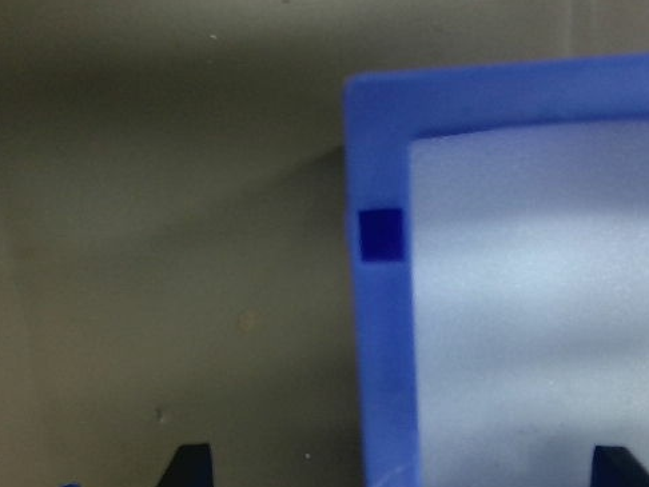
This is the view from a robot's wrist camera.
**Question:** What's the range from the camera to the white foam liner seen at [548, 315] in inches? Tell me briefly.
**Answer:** About 9.1in from the camera.

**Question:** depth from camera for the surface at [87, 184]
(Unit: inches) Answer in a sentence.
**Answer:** It's about 9.4in away.

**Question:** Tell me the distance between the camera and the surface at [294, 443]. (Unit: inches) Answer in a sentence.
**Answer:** Its depth is about 10.1in.

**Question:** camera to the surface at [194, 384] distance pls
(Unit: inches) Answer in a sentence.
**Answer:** It's about 9.9in away.

